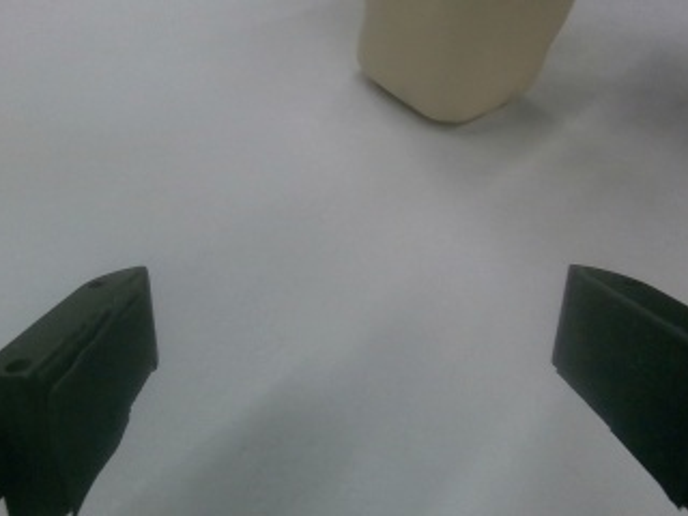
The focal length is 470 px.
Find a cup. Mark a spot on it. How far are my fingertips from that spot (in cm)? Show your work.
Where the fingertips would meet: at (352, 284), depth ≈ 11.2 cm
Cup: at (461, 54), depth ≈ 20.5 cm
Ahead = object depth − fingertip depth = 20.5 − 11.2 = 9.3 cm
Right of the fingertips ≈ 5.7 cm
Down from the fingertips ≈ -9.6 cm
Total distance = √(ahead² + right² + down²) = √(9.3² + 5.7² + (-9.6)²) = 14.5 cm
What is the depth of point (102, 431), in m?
0.07
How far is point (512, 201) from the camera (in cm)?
20.7
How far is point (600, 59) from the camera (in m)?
0.31
